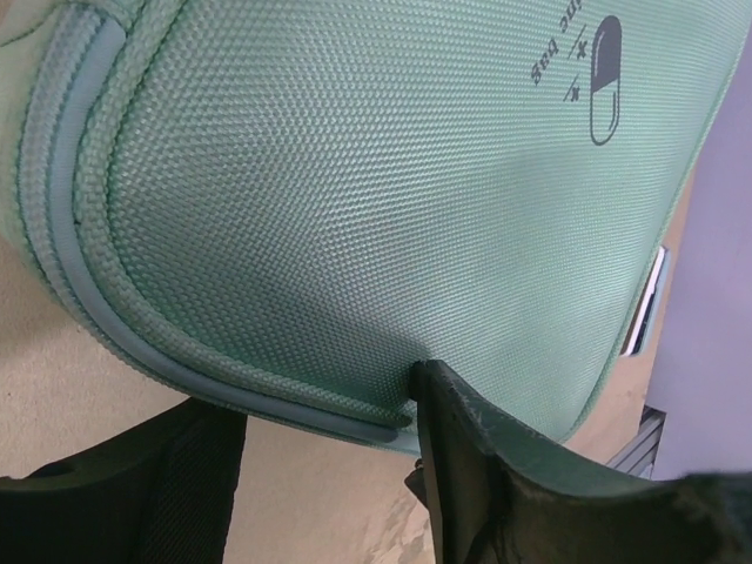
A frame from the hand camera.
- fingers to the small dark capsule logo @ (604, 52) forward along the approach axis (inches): 3.8
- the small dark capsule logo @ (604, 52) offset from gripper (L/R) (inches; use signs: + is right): +3.5
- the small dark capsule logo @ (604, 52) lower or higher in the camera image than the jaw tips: higher
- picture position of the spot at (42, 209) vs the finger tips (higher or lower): higher
